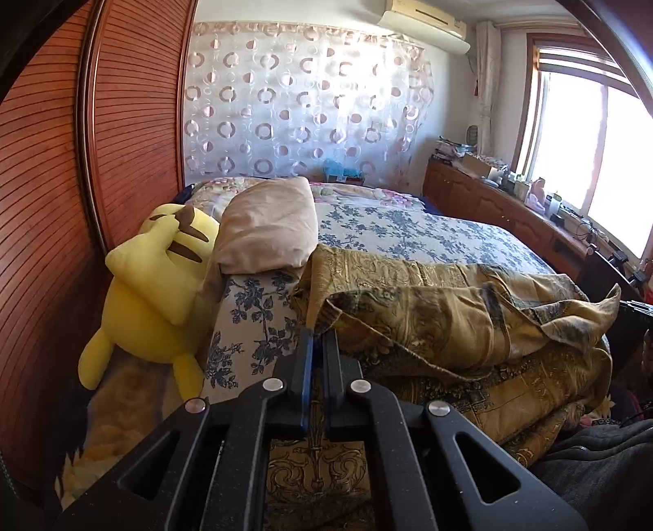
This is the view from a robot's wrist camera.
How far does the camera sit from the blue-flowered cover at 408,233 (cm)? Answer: That's 42.9 centimeters.
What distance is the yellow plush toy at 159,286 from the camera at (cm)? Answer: Maybe 33.6 centimeters.
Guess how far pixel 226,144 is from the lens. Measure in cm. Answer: About 176.5 centimeters.
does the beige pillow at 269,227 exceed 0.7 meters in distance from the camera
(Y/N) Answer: N.
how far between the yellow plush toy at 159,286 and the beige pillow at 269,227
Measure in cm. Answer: Roughly 20.4 centimeters.
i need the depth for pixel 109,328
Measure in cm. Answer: It's 31.3 centimeters away.
